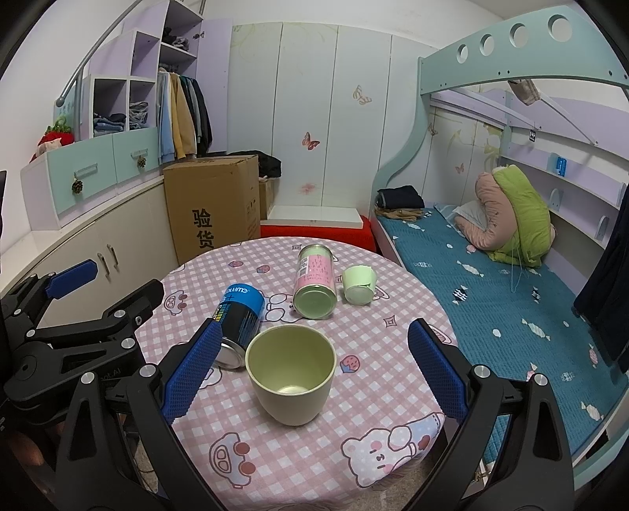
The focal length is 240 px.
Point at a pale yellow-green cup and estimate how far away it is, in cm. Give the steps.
Position in the image: (359, 279)
Edge pixels: (359, 265), (359, 305)
Size in the image = 305 - 265 = 40 px
True size ≈ 6.8 cm
Depth = focal length × true size / size in the image = 240 × 6.8 / 40 = 40.8 cm
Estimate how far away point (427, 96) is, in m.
1.335
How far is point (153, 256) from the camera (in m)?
1.020
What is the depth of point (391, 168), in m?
1.654
